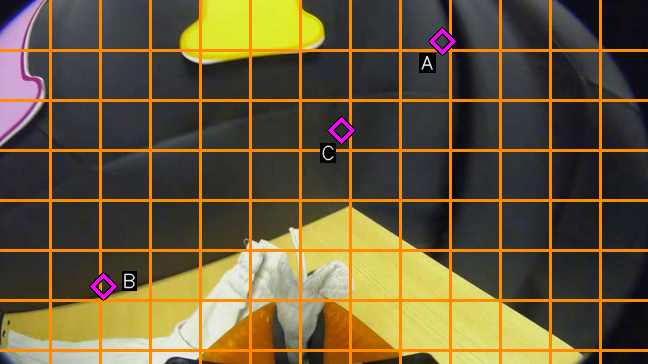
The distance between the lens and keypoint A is 37.2cm.
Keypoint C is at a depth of 35.2cm.
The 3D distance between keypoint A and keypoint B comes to 82.7cm.
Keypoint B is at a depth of 24.3cm.
